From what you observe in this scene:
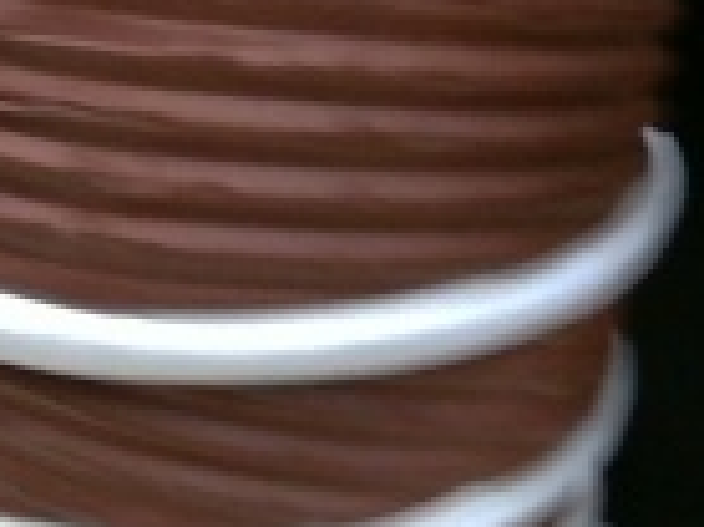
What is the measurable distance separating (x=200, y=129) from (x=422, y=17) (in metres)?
0.016

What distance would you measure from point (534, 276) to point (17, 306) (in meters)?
0.037

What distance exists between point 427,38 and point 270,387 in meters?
0.024

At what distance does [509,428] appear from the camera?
8.1 centimetres

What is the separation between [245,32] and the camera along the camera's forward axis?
0.219 ft

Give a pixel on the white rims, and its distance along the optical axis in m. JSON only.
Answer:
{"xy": [200, 331], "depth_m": 0.071}

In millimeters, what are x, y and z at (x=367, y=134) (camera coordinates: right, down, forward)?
(1, -8, 71)

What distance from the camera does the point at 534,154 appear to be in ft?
0.262

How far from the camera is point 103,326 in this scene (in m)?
0.070

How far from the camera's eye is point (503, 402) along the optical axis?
82 mm

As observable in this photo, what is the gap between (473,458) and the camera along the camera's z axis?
7.4 cm

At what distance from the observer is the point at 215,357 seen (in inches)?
2.81

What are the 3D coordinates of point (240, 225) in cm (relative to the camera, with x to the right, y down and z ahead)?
(-0.7, -0.2, 7.1)

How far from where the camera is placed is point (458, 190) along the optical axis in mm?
76
